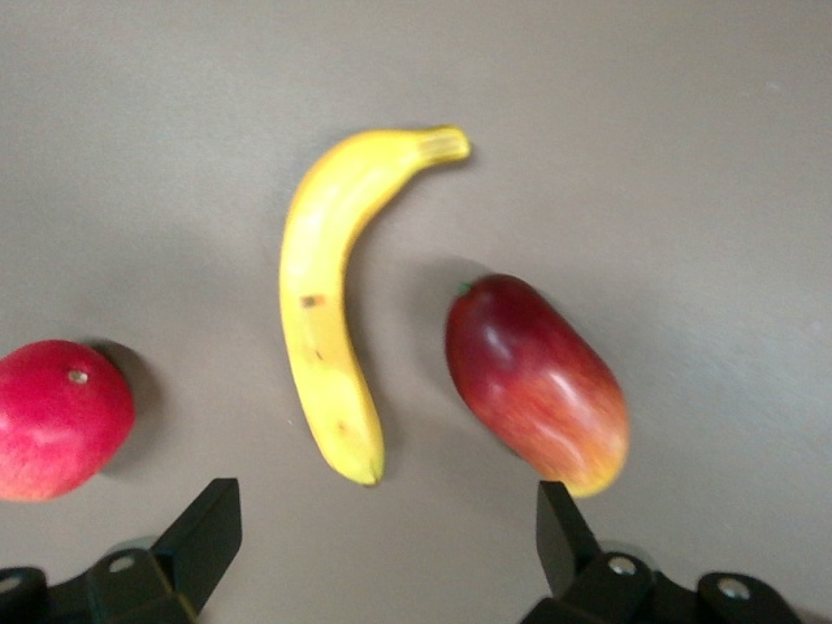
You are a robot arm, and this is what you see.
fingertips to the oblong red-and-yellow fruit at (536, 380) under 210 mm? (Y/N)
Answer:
Y
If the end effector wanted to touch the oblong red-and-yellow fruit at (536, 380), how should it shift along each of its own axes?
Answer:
62 mm right, 29 mm up, 64 mm forward
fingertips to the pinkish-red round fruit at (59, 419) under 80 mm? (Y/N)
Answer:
N
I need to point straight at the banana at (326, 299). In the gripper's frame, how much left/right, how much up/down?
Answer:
35 mm left, 63 mm up
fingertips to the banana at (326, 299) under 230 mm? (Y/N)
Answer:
Y
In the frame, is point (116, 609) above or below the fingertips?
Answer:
below
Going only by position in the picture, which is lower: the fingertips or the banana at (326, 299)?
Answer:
the fingertips
